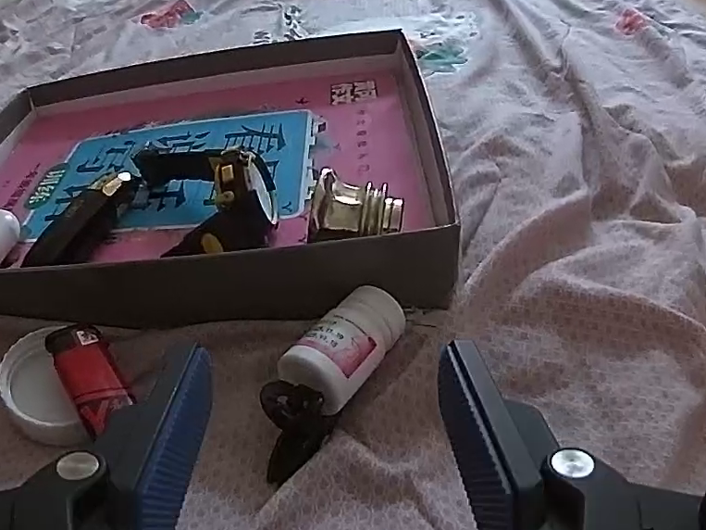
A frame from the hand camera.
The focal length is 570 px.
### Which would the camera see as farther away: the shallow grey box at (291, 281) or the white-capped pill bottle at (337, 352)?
The shallow grey box sits farther back.

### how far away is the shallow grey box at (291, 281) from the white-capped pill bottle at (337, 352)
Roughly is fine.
Around 4 cm.

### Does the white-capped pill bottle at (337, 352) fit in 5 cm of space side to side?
yep

